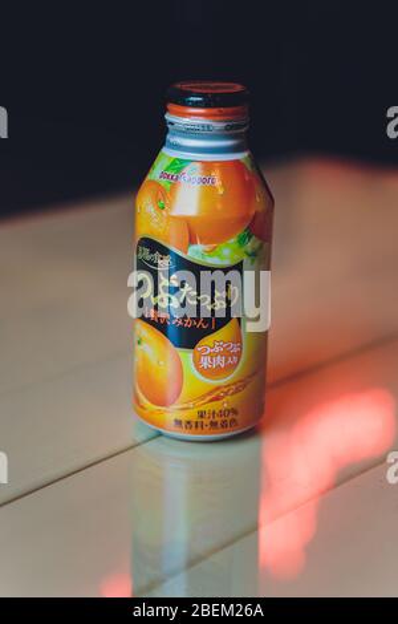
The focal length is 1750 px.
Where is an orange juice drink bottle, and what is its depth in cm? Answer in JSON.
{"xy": [202, 271], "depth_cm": 82.2}
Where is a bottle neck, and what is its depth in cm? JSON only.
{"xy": [206, 138], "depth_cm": 80.9}
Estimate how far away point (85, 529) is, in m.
0.797
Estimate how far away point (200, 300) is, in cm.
83.2
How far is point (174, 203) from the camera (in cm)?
81.5
